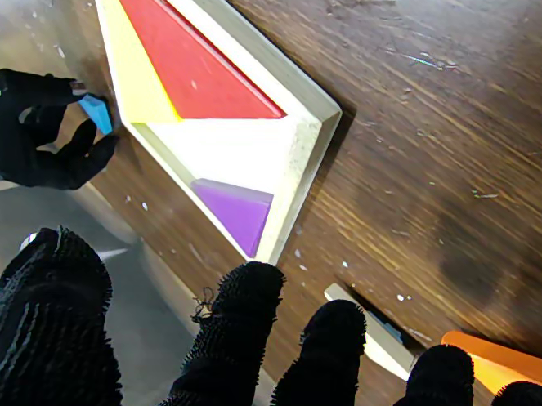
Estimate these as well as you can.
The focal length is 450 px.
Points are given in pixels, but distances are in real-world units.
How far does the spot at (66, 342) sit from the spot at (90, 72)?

approx 33.8 cm

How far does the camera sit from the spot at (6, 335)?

That's 7.0 cm.

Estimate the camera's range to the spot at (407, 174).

The depth is 15.5 cm.

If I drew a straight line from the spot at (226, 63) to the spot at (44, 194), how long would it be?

About 60.0 cm.

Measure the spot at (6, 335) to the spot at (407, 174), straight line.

Estimated: 12.7 cm.

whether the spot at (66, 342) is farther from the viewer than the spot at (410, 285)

no

